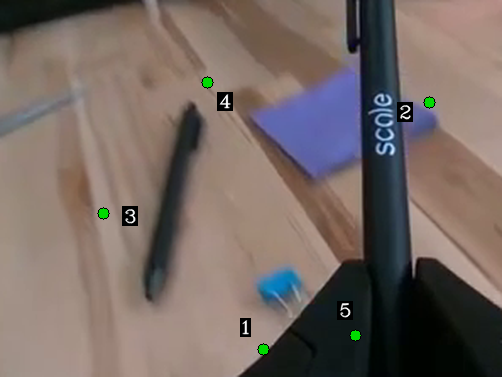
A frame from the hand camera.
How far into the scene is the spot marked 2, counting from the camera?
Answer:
roughly 29.7 centimeters
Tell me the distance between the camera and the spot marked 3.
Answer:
roughly 27.6 centimeters
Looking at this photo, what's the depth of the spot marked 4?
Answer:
roughly 36.7 centimeters
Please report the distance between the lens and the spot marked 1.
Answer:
roughly 19.5 centimeters
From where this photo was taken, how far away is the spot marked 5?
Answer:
roughly 7.2 centimeters
